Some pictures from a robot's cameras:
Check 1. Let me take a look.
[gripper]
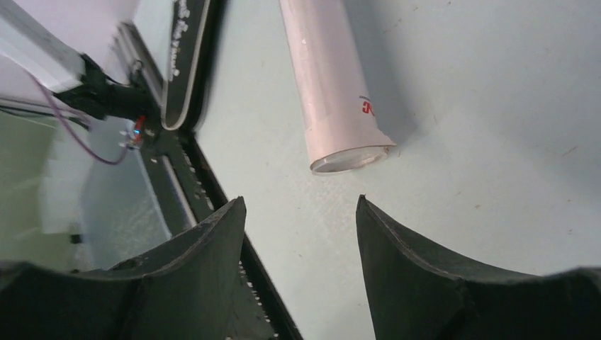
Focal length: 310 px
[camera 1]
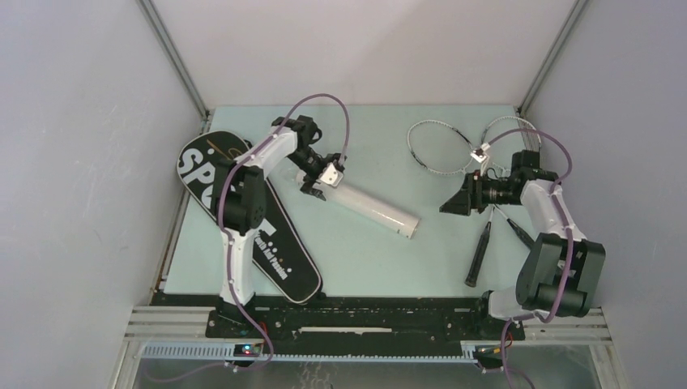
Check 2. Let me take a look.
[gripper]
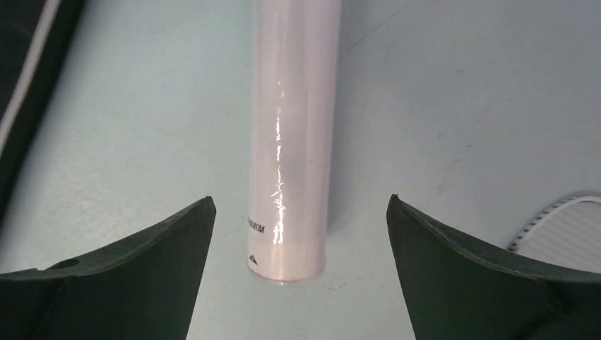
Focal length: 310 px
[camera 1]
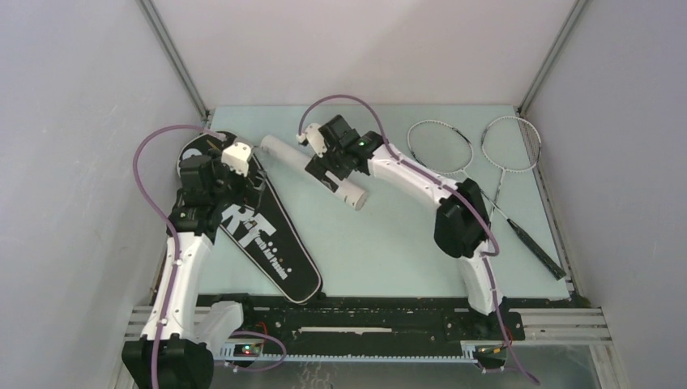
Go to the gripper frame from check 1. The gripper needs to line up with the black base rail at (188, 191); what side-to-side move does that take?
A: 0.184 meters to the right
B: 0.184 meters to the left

B

